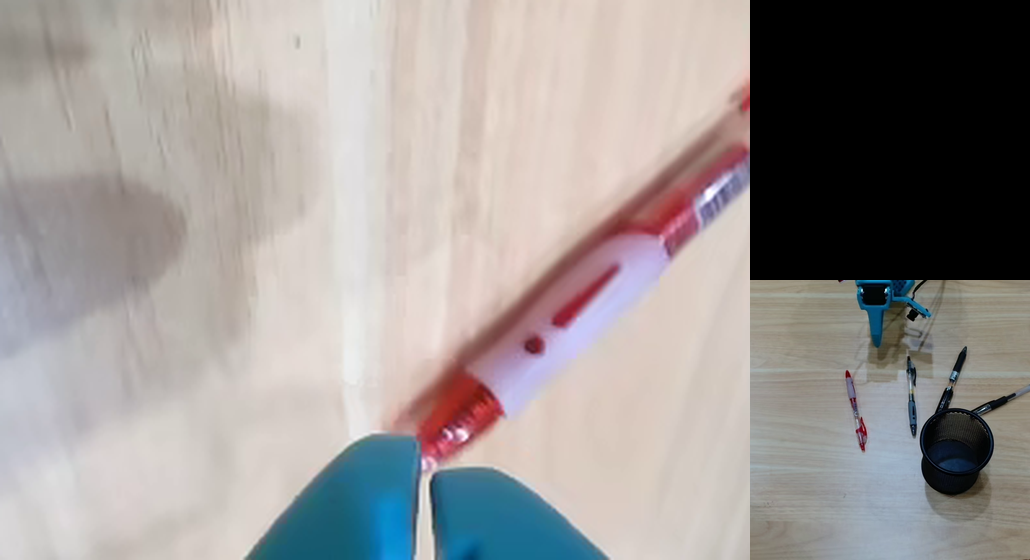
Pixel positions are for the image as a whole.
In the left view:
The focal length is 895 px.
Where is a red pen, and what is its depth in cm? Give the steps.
Pixel: (668, 212)
Endpoints: (635, 199), (682, 247)
Span in the image = sqrt((682 - 635)^2 + (247 - 199)^2) = 67 px
True span ≈ 1.9 cm
Depth = focal length * true span / span in the image = 895 * 1.9 / 67 = 25.4 cm
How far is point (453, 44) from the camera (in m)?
0.17
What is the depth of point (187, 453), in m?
0.18
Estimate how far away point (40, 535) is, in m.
0.16
